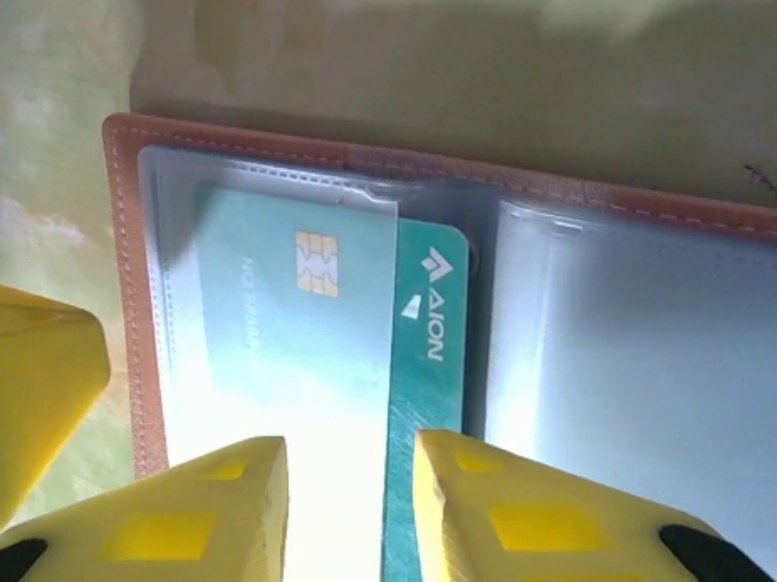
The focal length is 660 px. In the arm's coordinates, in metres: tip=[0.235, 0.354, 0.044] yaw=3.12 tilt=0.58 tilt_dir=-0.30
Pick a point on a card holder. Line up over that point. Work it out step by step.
Card holder: pixel (672, 346)
Where the gripper would land: (418, 393)
Gap right in the picture ~ 0.037 m
Gap up in the picture ~ 0.018 m
Picture right, in the arm's axes = (cos(yaw), sin(yaw)) = (cos(3.12), sin(3.12)) = (-1.000, 0.022)
Picture up, in the arm's axes = (-sin(yaw), cos(yaw)) = (-0.022, -1.000)
Move = gap right * picture right + gap up * picture up = 0.037 * (-1.000, 0.022) + 0.018 * (-0.022, -1.000) = (-0.037, -0.017) m
Target = tip + move = (0.235, 0.354) + (-0.037, -0.017) = (0.198, 0.337) m
Distance to move = sqrt((-0.037)**2 + (-0.017)**2) = 0.041 m
Lined up before moving (within 0.02 m)? 0.041 >= 0.02, so no
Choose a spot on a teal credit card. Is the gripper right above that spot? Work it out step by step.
Teal credit card: pixel (432, 250)
Where the gripper would land: (418, 393)
Gap right in the picture ~ 0.002 m
Gap up in the picture ~ 0.025 m
Picture right, in the arm's axes = (cos(yaw), sin(yaw)) = (cos(3.12), sin(3.12)) = (-1.000, 0.022)
Picture up, in the arm's axes = (-sin(yaw), cos(yaw)) = (-0.022, -1.000)
Move = gap right * picture right + gap up * picture up = 0.002 * (-1.000, 0.022) + 0.025 * (-0.022, -1.000) = (-0.003, -0.025) m
Target = tip + move = (0.235, 0.354) + (-0.003, -0.025) = (0.232, 0.329) m
Distance to move = sqrt((-0.003)**2 + (-0.025)**2) = 0.025 m
Lined up (within 0.02 m)? 0.025 >= 0.02, so no
